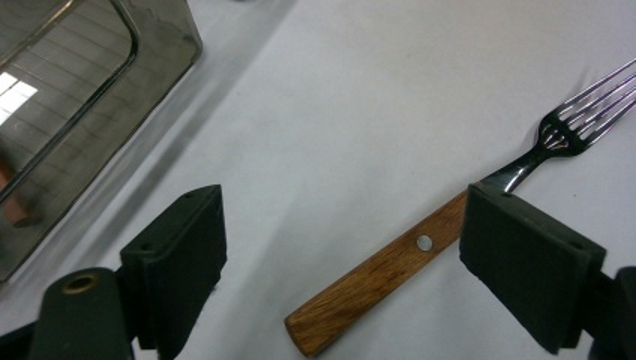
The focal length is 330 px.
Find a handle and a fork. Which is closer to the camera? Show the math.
Handle: pixel (330, 312), depth ~ 11.9 cm
Fork: pixel (573, 126), depth ~ 16.1 cm
Compare the depths: 11.9 < 16.1
Answer: handle
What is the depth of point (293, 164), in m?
0.149
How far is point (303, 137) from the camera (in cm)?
15.5
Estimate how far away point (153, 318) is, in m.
0.063
